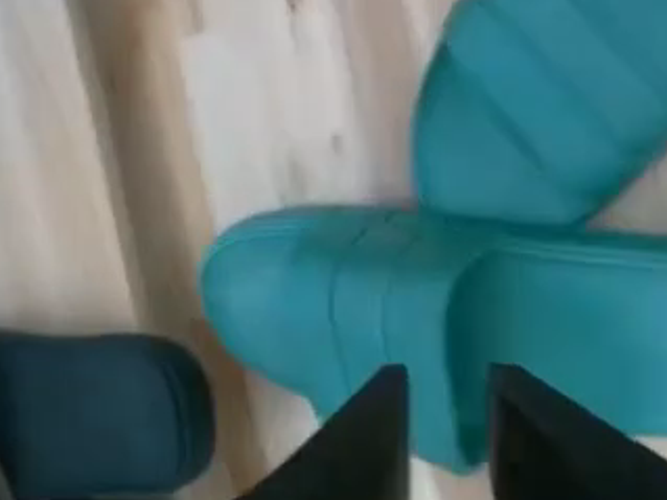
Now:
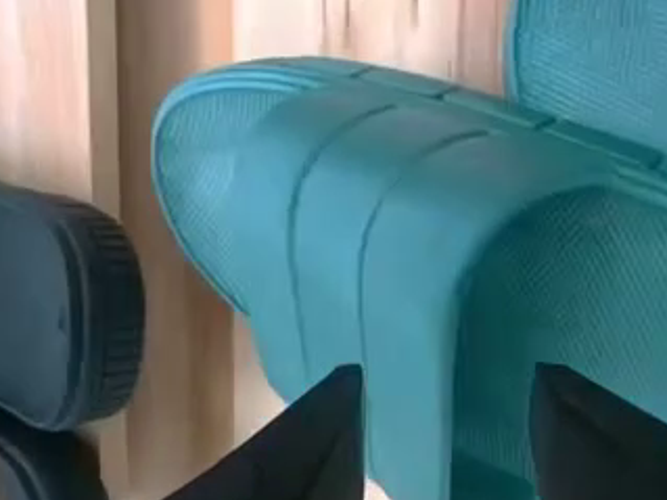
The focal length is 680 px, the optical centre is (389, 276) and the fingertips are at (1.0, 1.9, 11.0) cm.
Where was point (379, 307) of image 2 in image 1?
[399, 347]
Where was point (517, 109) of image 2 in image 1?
[428, 215]
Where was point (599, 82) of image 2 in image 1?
[471, 190]
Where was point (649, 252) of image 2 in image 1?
[528, 282]
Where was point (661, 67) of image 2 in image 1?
[503, 176]
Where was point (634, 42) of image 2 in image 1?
[485, 165]
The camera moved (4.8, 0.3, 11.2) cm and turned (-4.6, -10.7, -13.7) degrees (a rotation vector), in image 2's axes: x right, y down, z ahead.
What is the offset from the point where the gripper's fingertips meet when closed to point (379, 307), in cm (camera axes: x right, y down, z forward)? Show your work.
Same point in image 1: (399, 347)
Lens distortion: small
Without the rotation = (399, 347) rotated by (4.6, 10.7, 13.7) degrees = (515, 309)
Disparity in x = 515 - 379 = 136 px
Pixels from centre = 515 - 389 = 126 px
Depth = (focal length * move right - pixels from centre * move ahead) / disparity = (680 * 4.8 - 126 * 11.2) / 136 = (3264 - 1411.2) / 136 = 1852.8 / 136 = 13.6 cm
Right of the camera = (x - centre x) * depth / focal length = (379 - 389) * 13.6 / 680 = -0.2 cm
Down from the camera = (y - centre y) * depth / focal length = (307 - 276) * 13.6 / 680 = 0.6 cm
Offset = (right, down, depth) - fingertips = (-0.2, 0.6, 13.6) - (1.0, 1.9, 11.0) = (-1.2, -1.3, 2.6) cm
Is that point where the fingertips would close? no
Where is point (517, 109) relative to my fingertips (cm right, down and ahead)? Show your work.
Same point in image 1: (428, 215)
Lens distortion: small
Without the rotation = (428, 215) rotated by (4.6, 10.7, 13.7) degrees = (579, 184)
Disparity in y = 184 - 109 = 75 px
Pixels from centre = 184 - 276 = -92 px
Depth = (focal length * move down - pixels from centre * move ahead) / disparity = (680 * 0.3 - (-92) * 11.2) / 75 = (204 - (-1030.4)) / 75 = 1234.4 / 75 = 16.5 cm
Right of the camera = (x - centre x) * depth / focal length = (517 - 389) * 16.5 / 680 = 3.1 cm
Down from the camera = (y - centre y) * depth / focal length = (109 - 276) * 16.5 / 680 = -4.1 cm
Offset = (right, down, depth) - fingertips = (3.1, -4.1, 16.5) - (1.0, 1.9, 11.0) = (2.1, -6.0, 5.5) cm
Is that point where the fingertips would close? no
